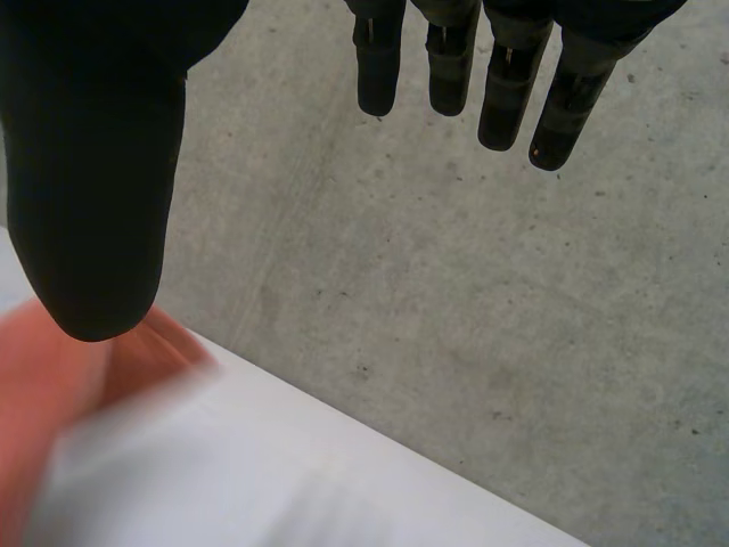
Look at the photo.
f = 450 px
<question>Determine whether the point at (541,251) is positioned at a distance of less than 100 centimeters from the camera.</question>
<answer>yep</answer>
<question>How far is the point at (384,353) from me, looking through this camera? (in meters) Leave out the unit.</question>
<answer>0.671</answer>
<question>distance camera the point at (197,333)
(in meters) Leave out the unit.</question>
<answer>0.737</answer>
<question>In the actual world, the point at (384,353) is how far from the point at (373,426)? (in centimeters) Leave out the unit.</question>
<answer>11.4</answer>
